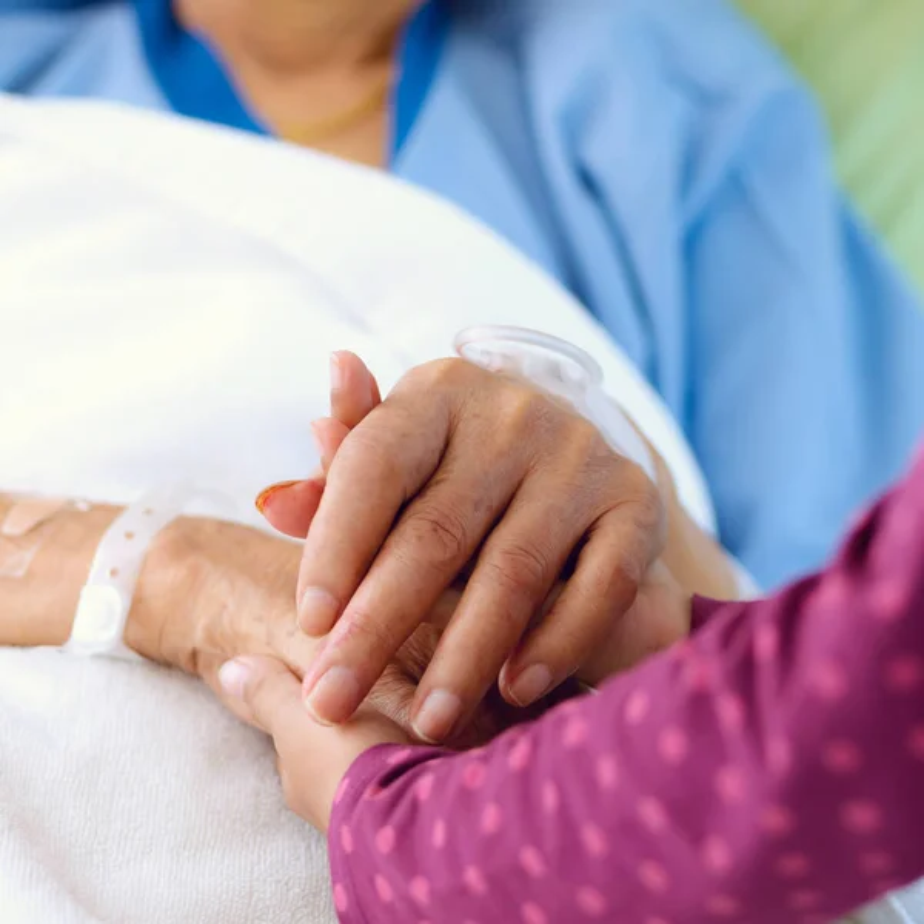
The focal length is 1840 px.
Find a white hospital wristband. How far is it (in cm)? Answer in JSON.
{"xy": [120, 573], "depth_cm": 59.4}
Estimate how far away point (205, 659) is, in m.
0.586
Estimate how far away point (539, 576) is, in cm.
53.7
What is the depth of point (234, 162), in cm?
73.8
